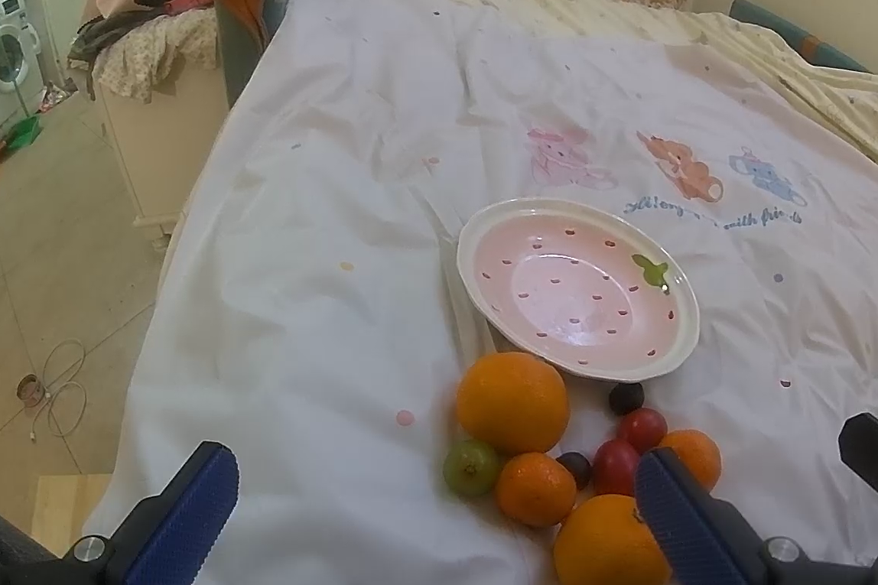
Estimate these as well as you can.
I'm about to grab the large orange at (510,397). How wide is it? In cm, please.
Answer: 6.1 cm
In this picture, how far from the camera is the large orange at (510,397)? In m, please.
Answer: 0.240 m
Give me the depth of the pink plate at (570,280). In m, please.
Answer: 0.379 m
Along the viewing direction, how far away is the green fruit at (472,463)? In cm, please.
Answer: 23.1 cm
